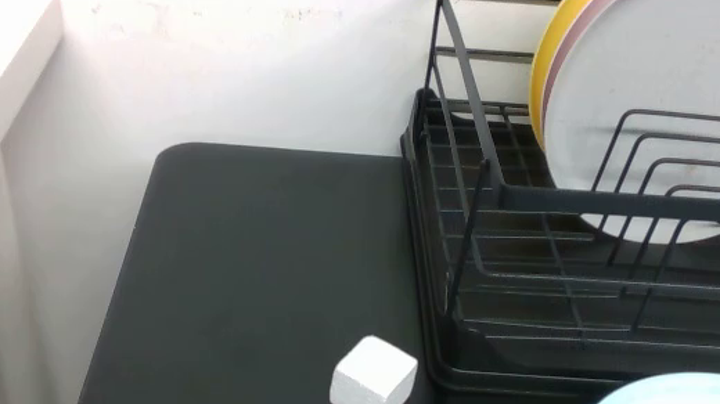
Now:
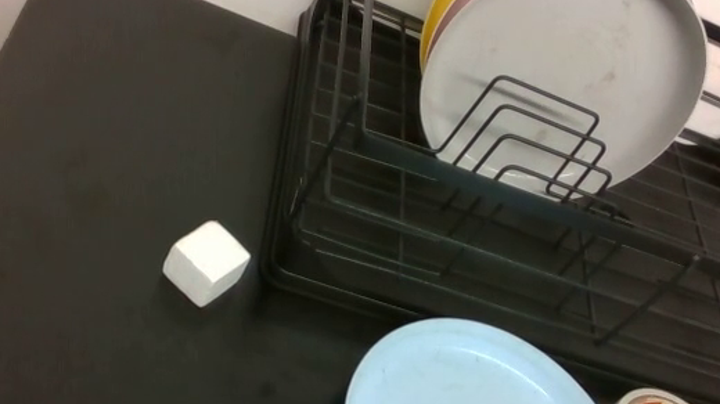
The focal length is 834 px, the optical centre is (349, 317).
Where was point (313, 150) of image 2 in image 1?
[450, 245]
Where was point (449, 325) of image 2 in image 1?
[660, 384]
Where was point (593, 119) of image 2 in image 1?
out of view
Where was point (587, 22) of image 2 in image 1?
[705, 28]
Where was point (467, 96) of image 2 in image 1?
[596, 148]
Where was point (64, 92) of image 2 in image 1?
[195, 260]
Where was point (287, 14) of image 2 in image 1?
[387, 141]
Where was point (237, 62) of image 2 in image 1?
[351, 193]
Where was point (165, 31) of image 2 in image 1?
[276, 184]
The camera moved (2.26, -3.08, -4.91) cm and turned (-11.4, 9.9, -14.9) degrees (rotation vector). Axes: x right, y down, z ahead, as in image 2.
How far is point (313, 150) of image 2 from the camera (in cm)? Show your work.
Same point in image 1: (450, 245)
Lens distortion: small
Without the rotation = (450, 245) rotated by (11.4, -9.9, 14.9) degrees = (345, 86)
Shift in y = 86 - 150 = -64 px
Pixels from centre = 86 - 317 = -231 px
Depth = (focal length * move down - pixels from centre * move ahead) / shift = (834 * (-3.08) - (-231) * (-4.91)) / (-64) = (-2568.72 - 1134.21) / (-64) = -3702.93 / (-64) = 57.9 cm
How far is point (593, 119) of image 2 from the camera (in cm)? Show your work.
Same point in image 1: out of view, so can't triangulate
Estimated depth ≈ 60.5 cm
